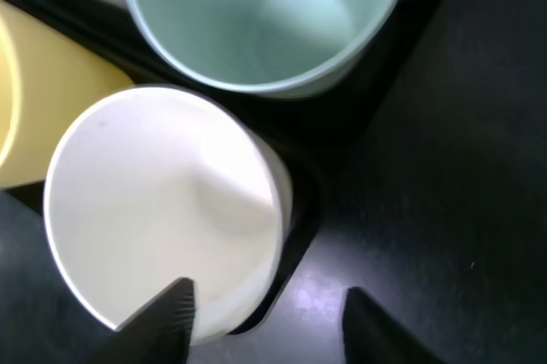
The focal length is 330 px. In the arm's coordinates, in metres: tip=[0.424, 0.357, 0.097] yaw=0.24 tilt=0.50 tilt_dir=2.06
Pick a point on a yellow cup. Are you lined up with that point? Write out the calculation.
Yellow cup: pixel (24, 79)
Going straight down, the gripper lands at: (305, 218)
Offset right in the picture ≈ -0.087 m
Offset up in the picture ≈ 0.065 m
Picture right, in the arm's axes = (cos(yaw), sin(yaw)) = (cos(0.24), sin(0.24)) = (0.971, 0.238)
Picture up, in the arm's axes = (-sin(yaw), cos(yaw)) = (-0.238, 0.971)
Move = offset right · picture right + offset up · picture up = -0.087 · (0.971, 0.238) + 0.065 · (-0.238, 0.971) = (-0.100, 0.042) m
Target = tip + move = (0.424, 0.357) + (-0.100, 0.042) = (0.324, 0.399) m
Distance to move = √((-0.100)² + 0.042²) = 0.108 m
Lined up (within 0.02 m)? 0.108 ≥ 0.02, so no
